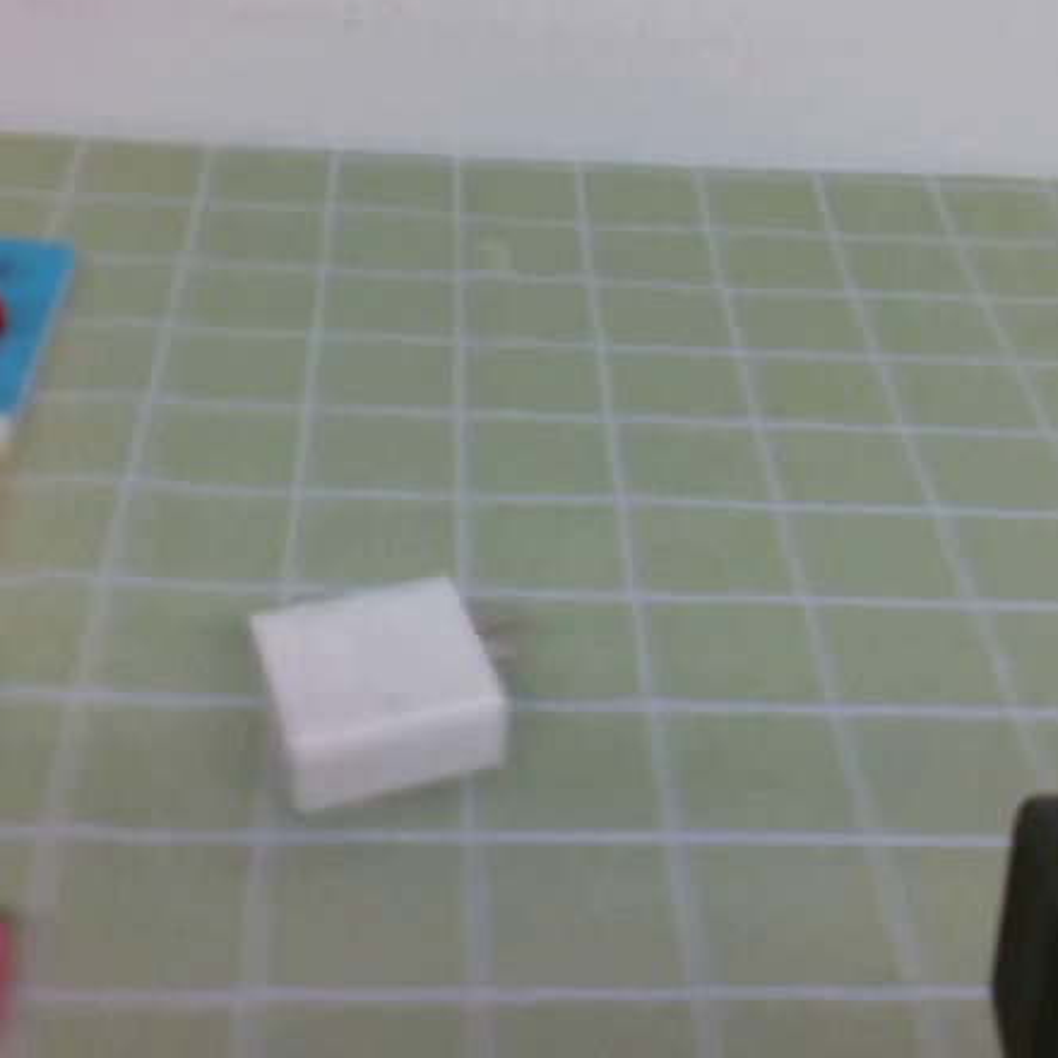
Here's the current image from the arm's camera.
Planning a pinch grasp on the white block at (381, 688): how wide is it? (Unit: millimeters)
The white block at (381, 688): about 45 millimeters.
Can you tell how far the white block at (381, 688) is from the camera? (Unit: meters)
Roughly 0.293 meters.
